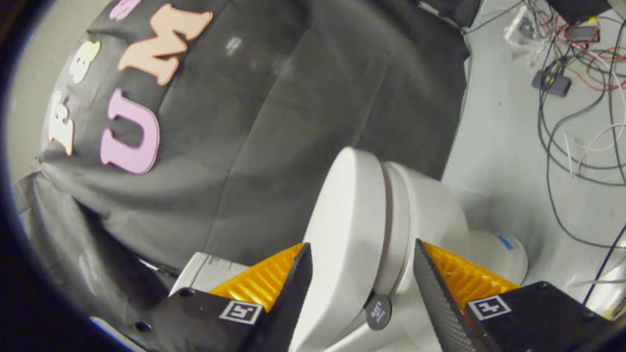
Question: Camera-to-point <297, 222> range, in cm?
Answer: It's roughly 77.7cm from the lens.

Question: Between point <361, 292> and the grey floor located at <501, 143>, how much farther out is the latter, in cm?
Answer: Just about 29.9cm.

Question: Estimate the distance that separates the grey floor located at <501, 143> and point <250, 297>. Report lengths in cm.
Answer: My estimate is 63.5cm.

